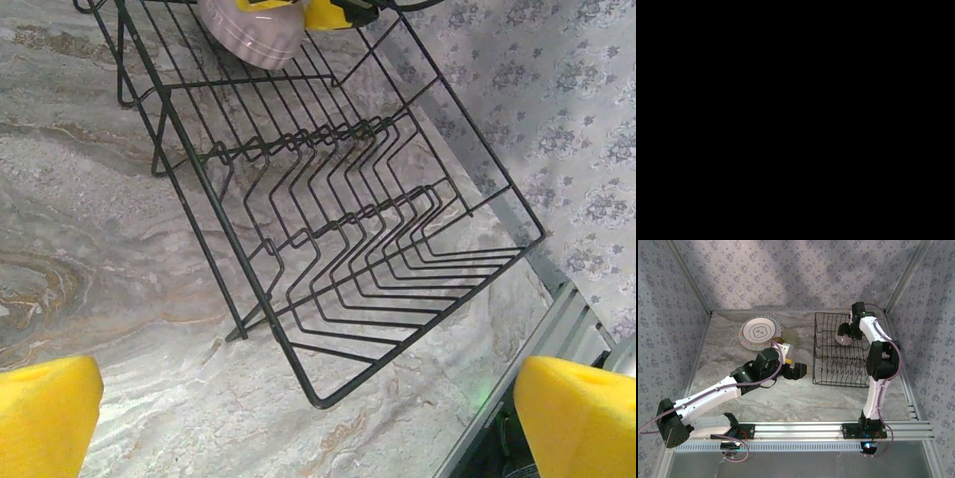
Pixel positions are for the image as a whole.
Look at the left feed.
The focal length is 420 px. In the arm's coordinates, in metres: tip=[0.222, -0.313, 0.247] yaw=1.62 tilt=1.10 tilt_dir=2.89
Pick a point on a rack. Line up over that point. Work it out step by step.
Rack: pixel (360, 256)
Going straight down, the gripper lands at: (126, 447)
Offset right in the picture: about 0.193 m
Offset up in the picture: about 0.186 m
Picture right, in the arm's axes = (cos(yaw), sin(yaw)) = (cos(1.62), sin(1.62)) = (-0.049, 0.999)
Picture up, in the arm's axes = (-sin(yaw), cos(yaw)) = (-0.999, -0.049)
Move = offset right * picture right + offset up * picture up = 0.193 * (-0.049, 0.999) + 0.186 * (-0.999, -0.049) = (-0.195, 0.184) m
New position = tip + move = (0.222, -0.313) + (-0.195, 0.184) = (0.027, -0.129) m
Length of the move = sqrt((-0.195)^2 + 0.184^2) = 0.268 m
Lined up to begin with (within 0.02 m)? 0.268 >= 0.02, so no
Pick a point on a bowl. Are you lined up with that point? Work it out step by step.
Bowl: pixel (252, 30)
Going straight down, the gripper lands at: (126, 447)
Offset right in the picture: about 0.023 m
Offset up in the picture: about 0.344 m
Picture right, in the arm's axes = (cos(yaw), sin(yaw)) = (cos(1.62), sin(1.62)) = (-0.049, 0.999)
Picture up, in the arm's axes = (-sin(yaw), cos(yaw)) = (-0.999, -0.049)
Move = offset right * picture right + offset up * picture up = 0.023 * (-0.049, 0.999) + 0.344 * (-0.999, -0.049) = (-0.345, 0.006) m
New position = tip + move = (0.222, -0.313) + (-0.345, 0.006) = (-0.123, -0.307) m
Length of the move = sqrt((-0.345)^2 + 0.006^2) = 0.345 m
Lined up (within 0.02 m)? 0.345 >= 0.02, so no
